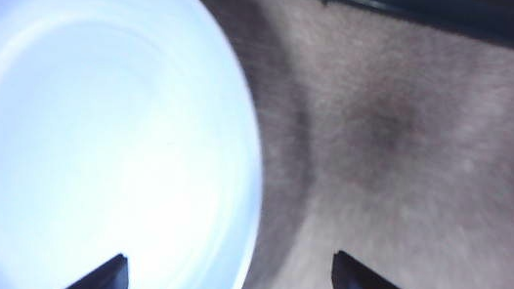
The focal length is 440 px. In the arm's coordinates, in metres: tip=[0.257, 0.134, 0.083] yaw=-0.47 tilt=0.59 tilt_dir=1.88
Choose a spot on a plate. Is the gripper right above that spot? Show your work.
Plate: pixel (83, 122)
Going straight down, the gripper lands at: (291, 240)
Gap right in the image ≈ -0.102 m
Gap up in the image ≈ 0.050 m
Image right, in the arm's axes = (cos(yaw), sin(yaw)) = (cos(-0.47), sin(-0.47)) = (0.892, -0.453)
Image up, in the arm's axes = (-sin(yaw), cos(yaw)) = (0.453, 0.892)
Move = gap right × image right + gap up × image up = -0.102 × (0.892, -0.453) + 0.050 × (0.453, 0.892) = (-0.068, 0.091) m
Goal = tip + move = (0.257, 0.134) + (-0.068, 0.091) = (0.189, 0.225) m
Distance to move = √((-0.068)² + 0.091²) = 0.114 m
Lined up (within 0.02 m)? 0.114 ≥ 0.02, so no
